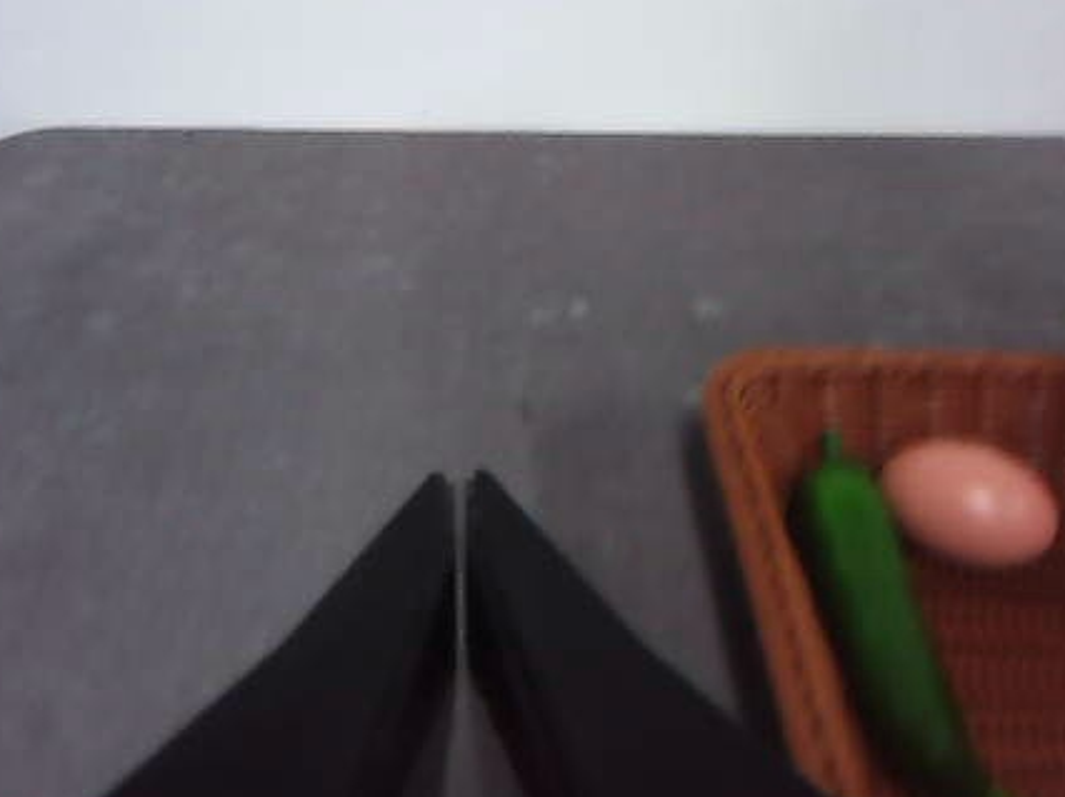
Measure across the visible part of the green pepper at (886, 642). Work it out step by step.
True size ≈ 3.1 cm
Edge pixels: (840, 662), (928, 624)
Size in the image = √((928 - 840)² + (662 - 624)²) = 96 px
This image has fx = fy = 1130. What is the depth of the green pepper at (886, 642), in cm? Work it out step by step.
Distance = focal length · true size / size in the image = 1130 · 3.1 / 96 = 36.5 cm
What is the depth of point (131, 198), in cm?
72.2
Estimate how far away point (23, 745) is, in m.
0.378
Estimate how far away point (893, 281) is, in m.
0.629
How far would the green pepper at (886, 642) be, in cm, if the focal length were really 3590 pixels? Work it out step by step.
Distance = focal length · true size / size in the image = 3590 · 3.1 / 96 = 115.9 cm
